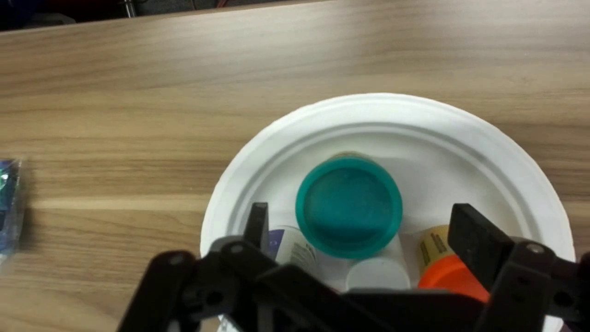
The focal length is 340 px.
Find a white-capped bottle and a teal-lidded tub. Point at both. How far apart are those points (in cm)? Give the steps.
White-capped bottle: at (377, 275), depth ≈ 16.4 cm
Teal-lidded tub: at (349, 208), depth ≈ 16.1 cm
Offset in the image plane ≈ 3.6 cm
Depth offset = 16.4 − 16.1 = 0.3 cm
Distance = √(offset in the image plane² + depth offset²) = √(3.6² + 0.3²) = 3.6 cm
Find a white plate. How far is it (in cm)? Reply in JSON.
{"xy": [382, 108], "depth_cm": 18.0}
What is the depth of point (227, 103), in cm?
21.4
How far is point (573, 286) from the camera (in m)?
0.11
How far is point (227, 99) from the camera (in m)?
0.21
